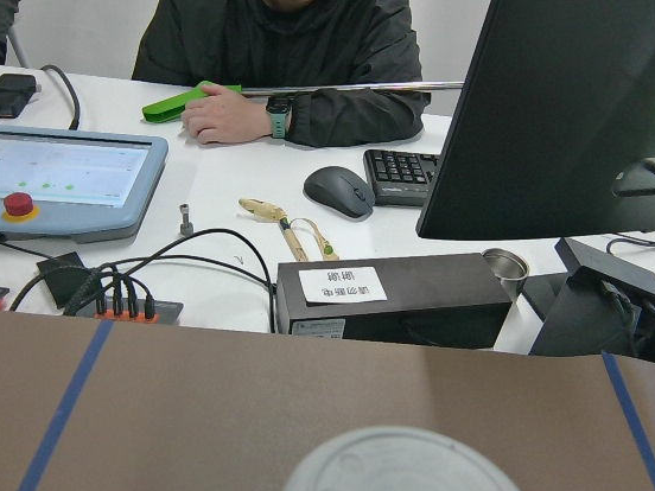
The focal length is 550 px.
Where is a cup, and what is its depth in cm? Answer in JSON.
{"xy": [509, 267], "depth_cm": 63.5}
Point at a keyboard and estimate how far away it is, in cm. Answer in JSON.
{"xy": [399, 176], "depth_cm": 81.8}
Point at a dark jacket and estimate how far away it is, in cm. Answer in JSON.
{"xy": [211, 32], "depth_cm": 94.8}
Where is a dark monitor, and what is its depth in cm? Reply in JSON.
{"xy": [591, 77], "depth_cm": 41.4}
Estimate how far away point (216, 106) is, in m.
0.82
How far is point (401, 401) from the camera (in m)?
0.40
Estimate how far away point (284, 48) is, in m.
0.99
